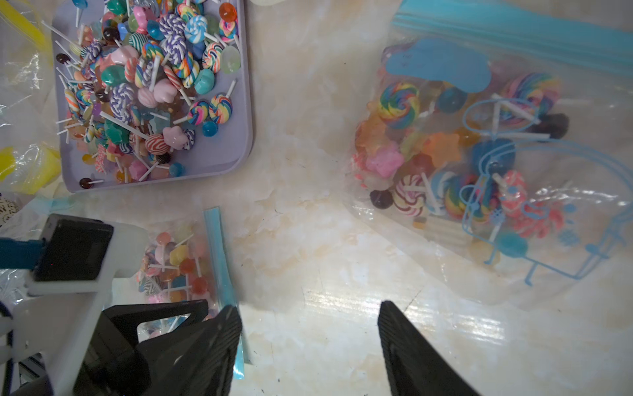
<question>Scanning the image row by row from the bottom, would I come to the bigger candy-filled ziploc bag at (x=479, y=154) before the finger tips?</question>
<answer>No</answer>
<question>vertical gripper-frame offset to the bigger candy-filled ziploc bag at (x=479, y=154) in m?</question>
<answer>Up by 0.046 meters</answer>
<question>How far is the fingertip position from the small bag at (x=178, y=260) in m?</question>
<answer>0.239 meters</answer>
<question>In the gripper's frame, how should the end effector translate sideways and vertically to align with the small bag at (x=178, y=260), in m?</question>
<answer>Left by 0.162 meters, down by 0.102 meters</answer>
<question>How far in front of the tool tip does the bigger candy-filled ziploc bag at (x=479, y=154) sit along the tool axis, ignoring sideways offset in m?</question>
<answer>0.068 meters</answer>
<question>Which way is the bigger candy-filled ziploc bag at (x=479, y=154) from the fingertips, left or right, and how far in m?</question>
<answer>Right by 0.102 meters</answer>
